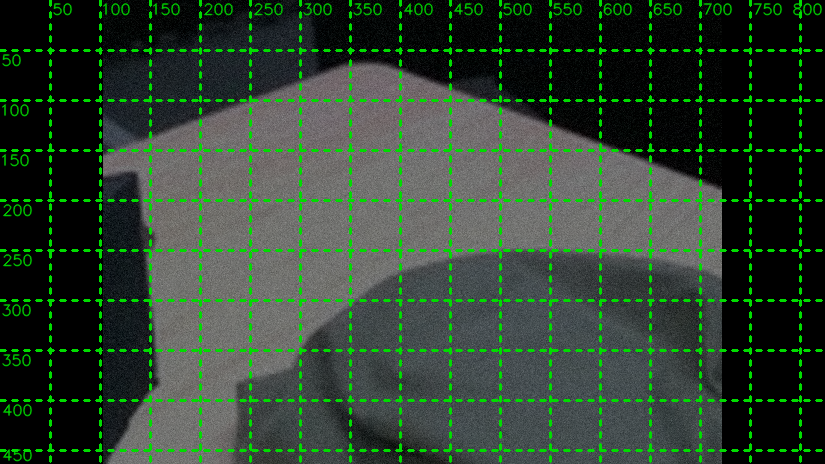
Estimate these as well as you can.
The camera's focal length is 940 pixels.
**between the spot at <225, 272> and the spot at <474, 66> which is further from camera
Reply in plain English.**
The spot at <474, 66>, by depth.

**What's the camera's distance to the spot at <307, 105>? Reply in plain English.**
The depth is 58.0 cm.

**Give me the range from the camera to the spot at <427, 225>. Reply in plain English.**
Maybe 46.0 cm.

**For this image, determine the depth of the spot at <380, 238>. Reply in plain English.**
Roughly 45.0 cm.

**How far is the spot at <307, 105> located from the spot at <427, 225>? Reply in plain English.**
Roughly 16.0 cm in a straight line.

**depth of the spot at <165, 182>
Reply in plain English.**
49.9 cm.

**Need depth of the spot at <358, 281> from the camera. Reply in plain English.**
The camera is 42.1 cm from the spot at <358, 281>.

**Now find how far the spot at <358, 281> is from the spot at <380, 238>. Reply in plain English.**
Straight line: 3.6 cm.

